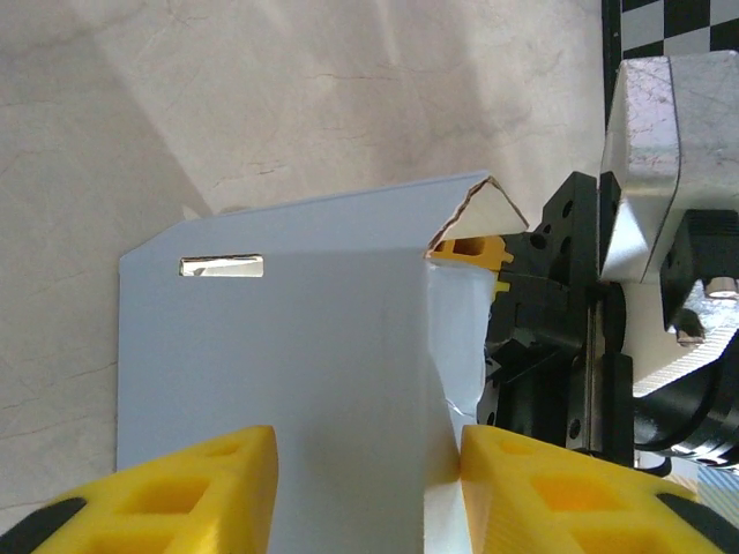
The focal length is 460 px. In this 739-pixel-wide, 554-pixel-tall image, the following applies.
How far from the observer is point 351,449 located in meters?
0.10

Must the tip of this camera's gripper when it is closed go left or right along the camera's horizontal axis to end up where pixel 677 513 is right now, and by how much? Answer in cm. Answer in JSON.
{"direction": "right", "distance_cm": 4.0}

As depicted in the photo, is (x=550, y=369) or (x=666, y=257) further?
(x=550, y=369)

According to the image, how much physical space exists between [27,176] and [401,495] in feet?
0.49

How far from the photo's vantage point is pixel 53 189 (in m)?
0.15

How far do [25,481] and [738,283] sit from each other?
20.3cm

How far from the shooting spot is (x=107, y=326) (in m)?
0.16

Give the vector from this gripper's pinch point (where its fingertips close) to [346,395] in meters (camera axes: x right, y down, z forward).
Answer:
(-0.004, -0.010, 0.007)

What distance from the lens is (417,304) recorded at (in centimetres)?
9.1

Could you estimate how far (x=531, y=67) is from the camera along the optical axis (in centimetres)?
39.5

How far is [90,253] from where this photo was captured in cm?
15.8

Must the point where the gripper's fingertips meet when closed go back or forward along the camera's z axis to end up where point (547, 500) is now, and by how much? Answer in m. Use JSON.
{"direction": "back", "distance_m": 0.021}

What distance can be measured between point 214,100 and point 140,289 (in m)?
0.09

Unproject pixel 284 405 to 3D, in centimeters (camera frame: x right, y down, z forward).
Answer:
(-1.9, 3.1, 11.1)

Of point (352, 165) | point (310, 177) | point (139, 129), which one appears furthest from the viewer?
point (352, 165)

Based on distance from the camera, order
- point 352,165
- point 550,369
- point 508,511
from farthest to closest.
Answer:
point 352,165, point 550,369, point 508,511

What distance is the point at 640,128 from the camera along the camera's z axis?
9.2cm

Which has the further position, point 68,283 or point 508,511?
point 68,283

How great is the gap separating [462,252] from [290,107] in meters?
0.12

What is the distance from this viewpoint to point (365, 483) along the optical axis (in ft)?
0.31

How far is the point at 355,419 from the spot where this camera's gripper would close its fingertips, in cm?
0.7

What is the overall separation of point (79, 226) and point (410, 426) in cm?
13.4

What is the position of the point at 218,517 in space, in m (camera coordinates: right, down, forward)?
(-0.019, 0.032, 0.060)

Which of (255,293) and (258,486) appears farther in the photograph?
(255,293)

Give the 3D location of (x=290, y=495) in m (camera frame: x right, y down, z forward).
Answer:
(-0.017, 0.051, 0.107)

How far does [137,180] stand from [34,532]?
13.8 cm

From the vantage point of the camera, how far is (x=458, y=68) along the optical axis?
31.5 centimetres
